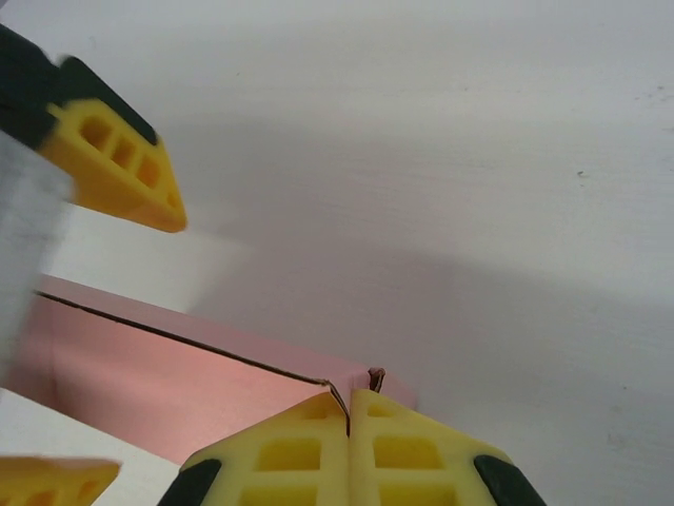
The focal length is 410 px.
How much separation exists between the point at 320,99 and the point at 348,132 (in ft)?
0.14

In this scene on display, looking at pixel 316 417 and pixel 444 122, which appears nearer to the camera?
pixel 316 417

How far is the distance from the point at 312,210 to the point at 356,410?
0.19 m

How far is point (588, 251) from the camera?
20.8cm

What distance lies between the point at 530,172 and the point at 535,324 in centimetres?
9.0

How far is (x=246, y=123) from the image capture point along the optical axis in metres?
0.32

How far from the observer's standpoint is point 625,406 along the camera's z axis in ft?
0.58

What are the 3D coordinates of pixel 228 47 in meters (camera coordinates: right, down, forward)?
(-0.100, -0.184, 0.367)

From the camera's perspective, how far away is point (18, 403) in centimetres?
26.2

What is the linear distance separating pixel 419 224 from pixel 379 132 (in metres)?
0.08

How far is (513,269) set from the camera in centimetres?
21.4

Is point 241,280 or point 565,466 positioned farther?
point 241,280

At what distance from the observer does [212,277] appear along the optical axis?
264 mm

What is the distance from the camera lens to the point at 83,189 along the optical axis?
0.339 feet

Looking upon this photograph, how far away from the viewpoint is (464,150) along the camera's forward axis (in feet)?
0.83

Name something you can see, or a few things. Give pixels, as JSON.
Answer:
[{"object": "paper box", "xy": [158, 380]}]

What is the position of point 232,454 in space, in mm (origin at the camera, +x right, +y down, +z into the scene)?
(-17, 33, 66)

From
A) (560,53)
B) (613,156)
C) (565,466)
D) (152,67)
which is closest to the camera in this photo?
(565,466)
